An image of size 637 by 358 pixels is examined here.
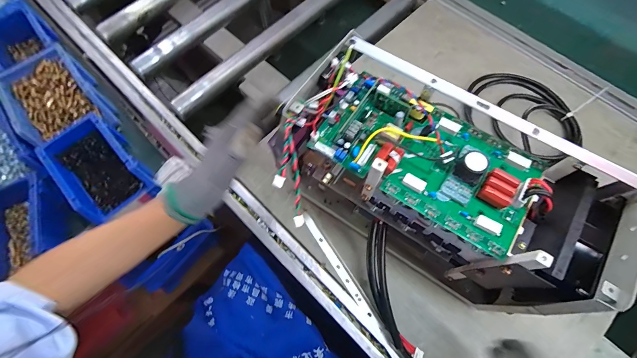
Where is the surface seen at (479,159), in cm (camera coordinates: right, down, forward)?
(15.6, -1.9, 28.9)

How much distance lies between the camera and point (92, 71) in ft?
2.068

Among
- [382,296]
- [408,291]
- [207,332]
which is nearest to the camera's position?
[382,296]

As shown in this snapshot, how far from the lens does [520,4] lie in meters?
0.683

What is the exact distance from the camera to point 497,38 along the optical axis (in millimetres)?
620

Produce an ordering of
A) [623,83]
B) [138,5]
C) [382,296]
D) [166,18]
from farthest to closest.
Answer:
[166,18]
[138,5]
[623,83]
[382,296]

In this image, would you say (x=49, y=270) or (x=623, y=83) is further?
(x=623, y=83)

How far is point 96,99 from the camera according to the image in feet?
1.655

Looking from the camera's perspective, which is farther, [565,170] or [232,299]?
[232,299]

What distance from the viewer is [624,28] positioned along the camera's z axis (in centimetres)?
67.4

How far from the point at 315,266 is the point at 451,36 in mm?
551

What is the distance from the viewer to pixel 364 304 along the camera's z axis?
452 mm

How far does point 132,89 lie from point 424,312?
2.269 ft

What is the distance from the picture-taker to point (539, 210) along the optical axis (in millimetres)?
295

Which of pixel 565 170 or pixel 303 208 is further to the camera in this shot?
pixel 303 208

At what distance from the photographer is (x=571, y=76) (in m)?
0.587

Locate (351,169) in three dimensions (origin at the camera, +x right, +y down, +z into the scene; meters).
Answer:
(0.036, -0.011, 0.320)

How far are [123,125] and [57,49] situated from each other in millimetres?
168

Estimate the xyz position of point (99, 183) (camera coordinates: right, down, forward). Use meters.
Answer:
(-0.351, 0.007, 0.480)

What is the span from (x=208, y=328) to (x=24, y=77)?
1.794ft

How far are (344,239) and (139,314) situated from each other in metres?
0.633

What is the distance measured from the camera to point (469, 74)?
0.602m

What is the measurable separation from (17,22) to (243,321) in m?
0.750
